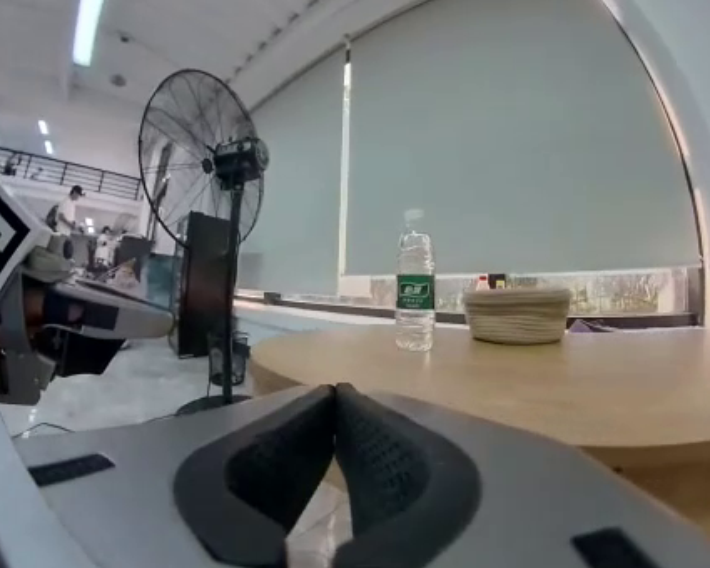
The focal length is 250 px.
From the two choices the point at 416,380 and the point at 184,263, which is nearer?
the point at 416,380

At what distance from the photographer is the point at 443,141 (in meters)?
1.256

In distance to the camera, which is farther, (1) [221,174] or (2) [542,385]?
(1) [221,174]

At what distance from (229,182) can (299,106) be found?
5.397ft

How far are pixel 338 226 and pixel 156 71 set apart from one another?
10.600 feet

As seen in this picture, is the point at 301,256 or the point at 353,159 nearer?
the point at 353,159

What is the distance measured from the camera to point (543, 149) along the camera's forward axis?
0.967 meters

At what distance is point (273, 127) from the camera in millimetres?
2241

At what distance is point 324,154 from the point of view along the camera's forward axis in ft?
5.808

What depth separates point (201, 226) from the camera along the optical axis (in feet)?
5.755

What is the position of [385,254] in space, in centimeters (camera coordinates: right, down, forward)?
(17.6, -16.8, 145.7)

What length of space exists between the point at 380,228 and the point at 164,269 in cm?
224.9

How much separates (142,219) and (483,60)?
9068mm

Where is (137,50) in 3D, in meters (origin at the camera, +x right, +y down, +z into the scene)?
(-2.457, -2.629, 1.541)

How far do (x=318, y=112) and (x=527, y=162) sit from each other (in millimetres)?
1662

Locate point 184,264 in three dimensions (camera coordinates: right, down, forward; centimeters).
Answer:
(-132.7, -12.7, 171.6)

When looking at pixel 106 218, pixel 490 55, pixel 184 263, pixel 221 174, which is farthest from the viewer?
pixel 106 218

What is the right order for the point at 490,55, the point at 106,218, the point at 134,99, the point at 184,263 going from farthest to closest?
the point at 106,218
the point at 134,99
the point at 184,263
the point at 490,55

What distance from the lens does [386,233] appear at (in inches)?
57.40

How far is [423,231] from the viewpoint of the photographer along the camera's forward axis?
132.9cm

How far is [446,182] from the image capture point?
1.252 meters

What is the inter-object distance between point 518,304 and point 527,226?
818 mm

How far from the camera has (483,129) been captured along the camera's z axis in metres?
1.127
